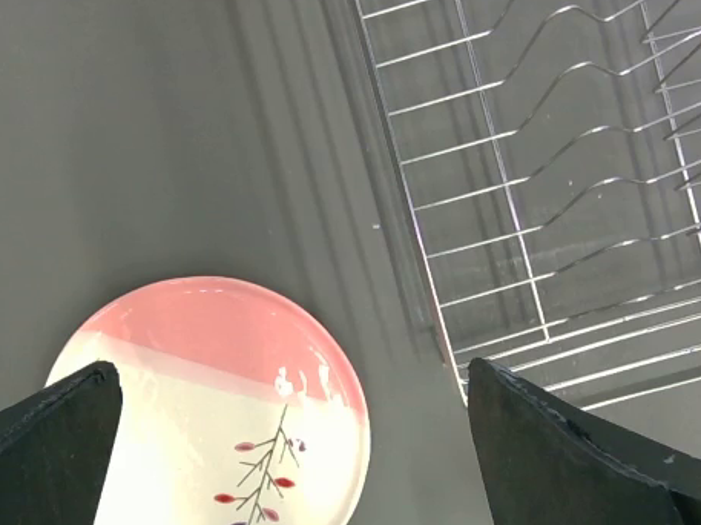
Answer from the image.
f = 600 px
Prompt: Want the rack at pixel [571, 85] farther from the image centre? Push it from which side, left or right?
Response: Left.

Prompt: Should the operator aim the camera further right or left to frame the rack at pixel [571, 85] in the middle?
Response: Right.

